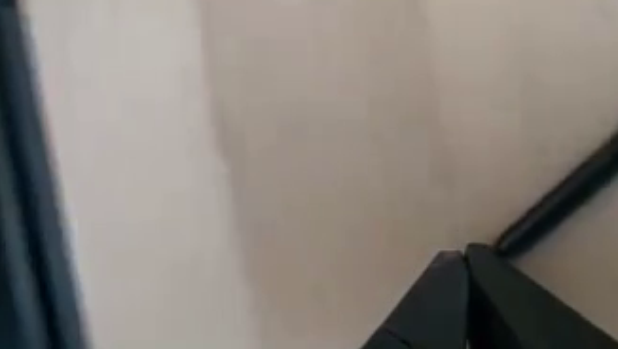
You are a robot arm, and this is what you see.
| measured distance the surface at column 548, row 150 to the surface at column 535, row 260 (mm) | 18 |
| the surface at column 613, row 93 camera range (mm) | 87 |
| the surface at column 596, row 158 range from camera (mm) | 90 |
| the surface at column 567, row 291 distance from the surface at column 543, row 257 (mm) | 7 |
